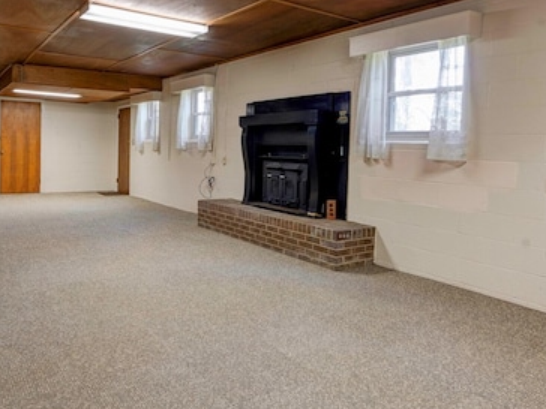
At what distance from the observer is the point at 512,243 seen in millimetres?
3488

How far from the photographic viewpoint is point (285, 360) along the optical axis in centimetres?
243

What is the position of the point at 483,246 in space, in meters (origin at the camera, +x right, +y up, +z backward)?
(1.56, -0.30, -3.66)

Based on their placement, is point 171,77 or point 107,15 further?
point 171,77

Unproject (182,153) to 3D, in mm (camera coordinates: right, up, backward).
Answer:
(-1487, 839, -7456)

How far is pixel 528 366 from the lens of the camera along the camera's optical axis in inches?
98.9

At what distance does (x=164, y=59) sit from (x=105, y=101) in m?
4.11

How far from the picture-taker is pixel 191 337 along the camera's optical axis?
2.64m

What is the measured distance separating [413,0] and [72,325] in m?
3.40

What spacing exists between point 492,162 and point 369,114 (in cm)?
115

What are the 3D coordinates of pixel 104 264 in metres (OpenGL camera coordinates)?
(-1.48, -0.52, -4.04)

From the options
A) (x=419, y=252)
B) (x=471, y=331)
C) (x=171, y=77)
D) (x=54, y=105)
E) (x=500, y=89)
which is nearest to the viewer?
(x=471, y=331)

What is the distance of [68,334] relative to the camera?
258 centimetres

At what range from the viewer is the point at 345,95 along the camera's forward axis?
181 inches

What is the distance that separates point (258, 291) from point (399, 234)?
1.47m

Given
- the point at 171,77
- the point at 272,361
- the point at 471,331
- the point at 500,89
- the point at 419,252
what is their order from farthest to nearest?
the point at 171,77, the point at 419,252, the point at 500,89, the point at 471,331, the point at 272,361

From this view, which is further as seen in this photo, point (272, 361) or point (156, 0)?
point (156, 0)

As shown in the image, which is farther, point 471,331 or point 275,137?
point 275,137

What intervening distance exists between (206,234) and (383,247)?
7.00 feet

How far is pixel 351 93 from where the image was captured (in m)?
4.55

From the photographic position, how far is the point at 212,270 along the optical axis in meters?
4.00

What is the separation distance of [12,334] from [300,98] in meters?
3.59

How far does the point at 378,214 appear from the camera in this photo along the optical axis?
4.41m
